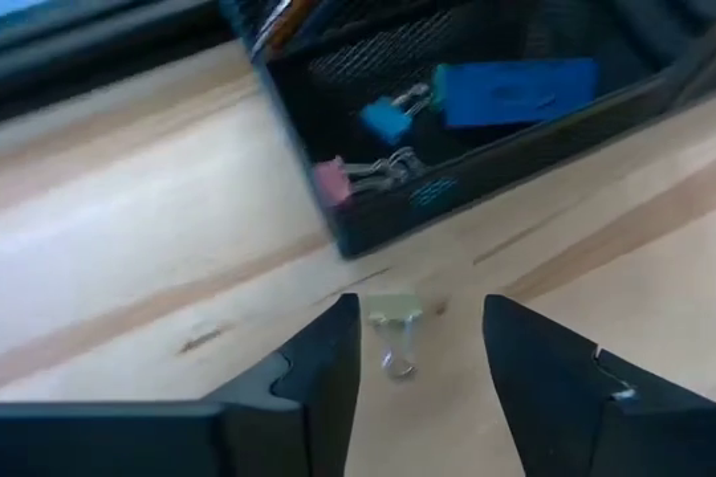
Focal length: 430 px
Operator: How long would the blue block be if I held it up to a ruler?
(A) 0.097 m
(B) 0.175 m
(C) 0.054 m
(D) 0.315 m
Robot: C
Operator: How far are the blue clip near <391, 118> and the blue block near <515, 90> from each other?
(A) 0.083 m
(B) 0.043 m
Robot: B
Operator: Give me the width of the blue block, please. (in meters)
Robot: 0.020 m
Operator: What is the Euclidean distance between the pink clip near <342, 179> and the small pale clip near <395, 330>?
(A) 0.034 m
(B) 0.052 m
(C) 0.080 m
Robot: B
